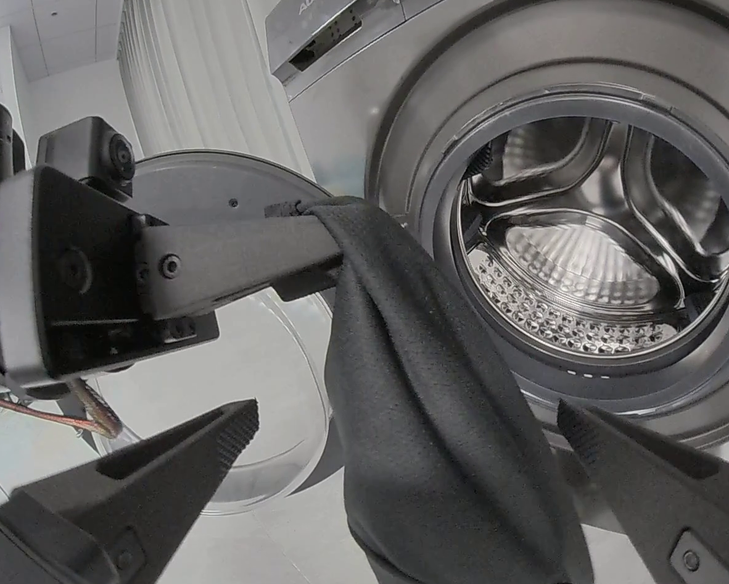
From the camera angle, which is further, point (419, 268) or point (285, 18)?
point (285, 18)

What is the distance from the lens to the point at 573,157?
0.40 metres

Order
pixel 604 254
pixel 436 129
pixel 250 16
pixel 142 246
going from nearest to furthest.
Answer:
pixel 142 246, pixel 436 129, pixel 604 254, pixel 250 16

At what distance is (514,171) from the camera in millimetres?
501

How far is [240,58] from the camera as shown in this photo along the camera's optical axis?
3.361ft

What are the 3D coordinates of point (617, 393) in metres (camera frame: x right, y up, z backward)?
(0.258, -0.116, -0.270)

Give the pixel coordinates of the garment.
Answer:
(436, 433)

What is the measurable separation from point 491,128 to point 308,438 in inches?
13.52

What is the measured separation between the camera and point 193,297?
0.09 metres

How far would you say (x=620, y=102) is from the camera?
0.463 feet

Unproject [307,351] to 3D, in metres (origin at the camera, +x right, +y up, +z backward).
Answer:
(-0.052, -0.055, -0.295)

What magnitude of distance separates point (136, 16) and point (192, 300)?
354.3 cm

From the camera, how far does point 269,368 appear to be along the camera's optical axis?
328 mm

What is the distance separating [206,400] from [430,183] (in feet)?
1.09

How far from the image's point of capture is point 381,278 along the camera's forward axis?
3.69 inches

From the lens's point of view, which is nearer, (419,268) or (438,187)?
(419,268)

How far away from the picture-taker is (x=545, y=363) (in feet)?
1.20

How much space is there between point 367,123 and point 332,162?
8.1 cm
